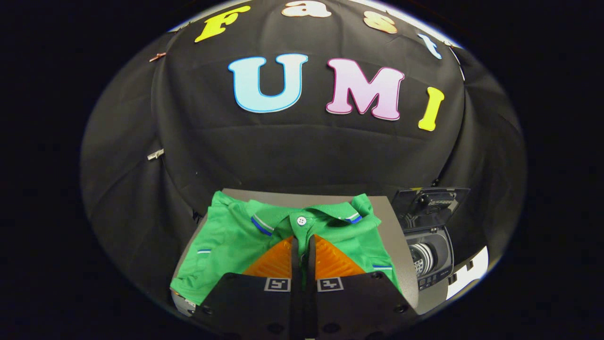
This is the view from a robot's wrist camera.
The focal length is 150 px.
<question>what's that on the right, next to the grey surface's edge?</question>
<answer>It's an open black case or device with its lid up and a round, silvery part inside.</answer>
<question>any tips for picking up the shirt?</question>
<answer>Pinch a fold of the fabric gently and lift slowly, so you don't pull on the button or collar.</answer>
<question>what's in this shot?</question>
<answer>A fisheye view of a gripper with orange fingers over a green collared shirt on a grey surface, with an open black case beside it and colourful letters on a black cloth backdrop.</answer>
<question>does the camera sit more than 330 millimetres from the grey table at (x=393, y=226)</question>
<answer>no</answer>
